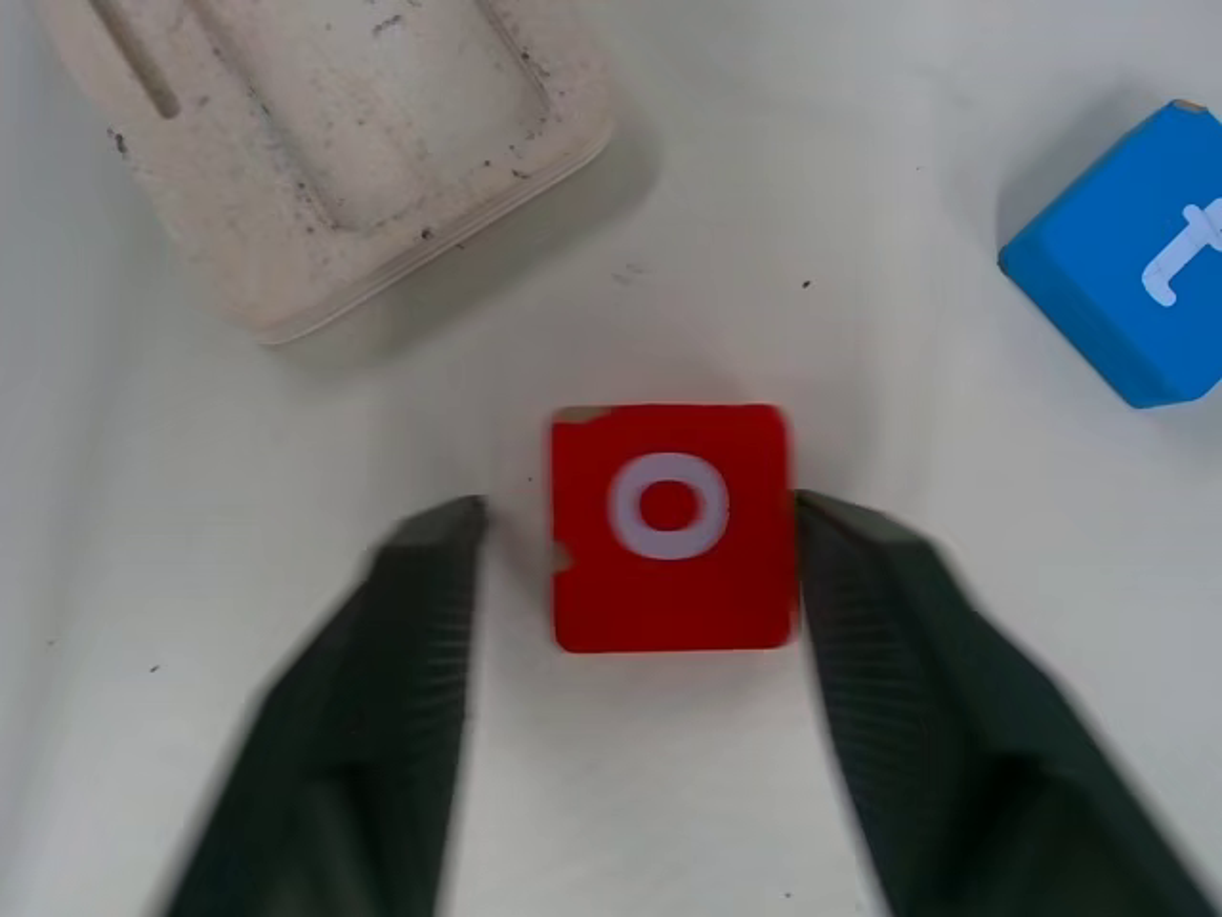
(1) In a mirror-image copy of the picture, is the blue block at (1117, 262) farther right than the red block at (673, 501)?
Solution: No.
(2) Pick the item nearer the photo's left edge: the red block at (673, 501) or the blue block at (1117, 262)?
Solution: The red block.
